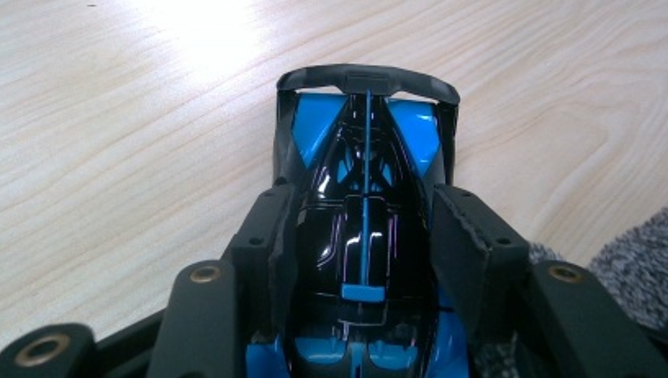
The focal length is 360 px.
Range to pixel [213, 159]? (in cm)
15.3
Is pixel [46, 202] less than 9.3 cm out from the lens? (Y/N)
N.
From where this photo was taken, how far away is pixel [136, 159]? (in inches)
5.9
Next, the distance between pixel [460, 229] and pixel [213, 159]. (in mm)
112
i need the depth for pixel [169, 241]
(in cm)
13.3
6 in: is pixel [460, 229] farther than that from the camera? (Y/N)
N.
